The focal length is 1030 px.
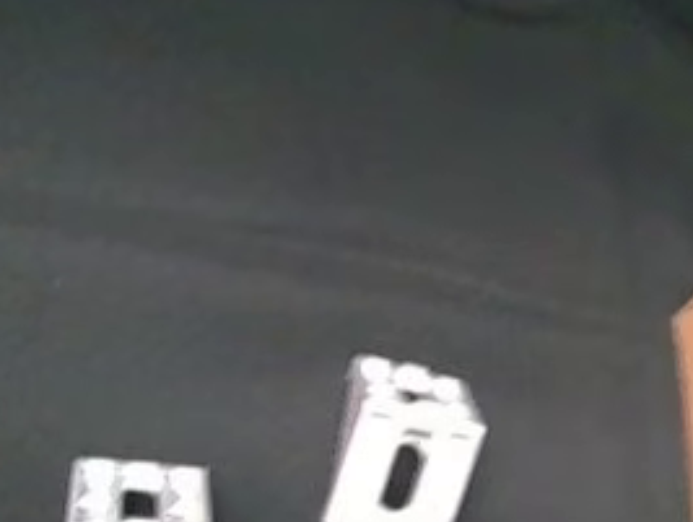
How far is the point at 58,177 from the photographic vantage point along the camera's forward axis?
0.316 meters

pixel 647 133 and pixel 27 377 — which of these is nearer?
pixel 27 377

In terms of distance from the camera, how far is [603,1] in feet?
1.388

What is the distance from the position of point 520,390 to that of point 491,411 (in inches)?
0.51

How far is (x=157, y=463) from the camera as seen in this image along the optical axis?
278mm

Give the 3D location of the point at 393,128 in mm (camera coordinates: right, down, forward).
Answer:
(17, -45, 359)

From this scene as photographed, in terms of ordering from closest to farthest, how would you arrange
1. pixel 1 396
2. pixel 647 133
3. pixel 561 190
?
pixel 1 396 < pixel 561 190 < pixel 647 133

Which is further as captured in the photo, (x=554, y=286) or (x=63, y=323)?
(x=554, y=286)

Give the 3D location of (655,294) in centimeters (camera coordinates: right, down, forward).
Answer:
(10.8, 1.2, 35.4)

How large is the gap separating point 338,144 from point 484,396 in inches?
3.90

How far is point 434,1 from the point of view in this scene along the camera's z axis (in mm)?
396

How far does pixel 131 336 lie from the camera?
11.62 inches

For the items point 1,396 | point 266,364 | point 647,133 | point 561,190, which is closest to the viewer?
point 1,396

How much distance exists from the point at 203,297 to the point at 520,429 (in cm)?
10.5

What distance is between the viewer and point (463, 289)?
33.3 centimetres

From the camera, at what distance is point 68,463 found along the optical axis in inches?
10.71

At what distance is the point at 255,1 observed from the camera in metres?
0.372

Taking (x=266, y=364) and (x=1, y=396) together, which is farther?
(x=266, y=364)

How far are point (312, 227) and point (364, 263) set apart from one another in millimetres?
20

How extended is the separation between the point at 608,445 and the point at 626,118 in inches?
5.46

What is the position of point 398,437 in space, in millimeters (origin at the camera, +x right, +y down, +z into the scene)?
(14, 48, 272)

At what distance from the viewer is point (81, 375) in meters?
0.286

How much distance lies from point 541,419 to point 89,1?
20.3 centimetres
